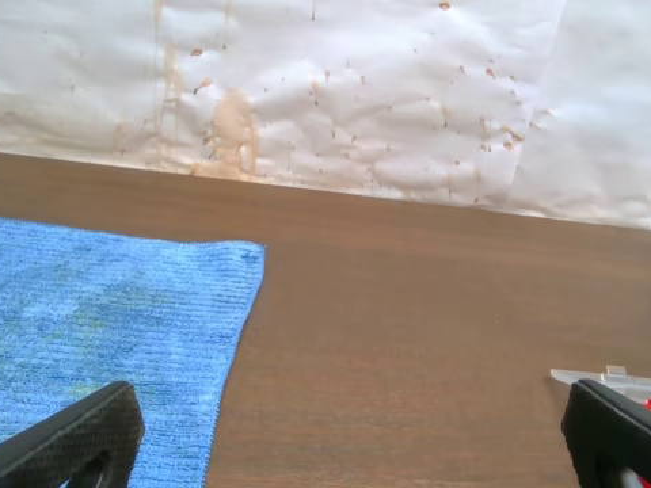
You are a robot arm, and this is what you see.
Does the blue cloth at (x=63, y=309) lie closer than 10 cm to the tips of the claw?
=> no
